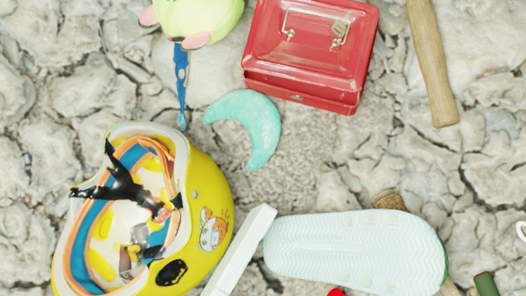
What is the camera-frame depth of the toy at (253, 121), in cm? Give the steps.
Edge pixels: (215, 100), (270, 157)
Real size across the view ~ 10.3 cm
Apparent size = sqrt((270 - 215)**2 + (157 - 100)**2) = 79 px
Focal length ~ 770 px
Distance from the camera = focal length * real size / apparent size = 770 * 10.3 / 79 = 100.4 cm
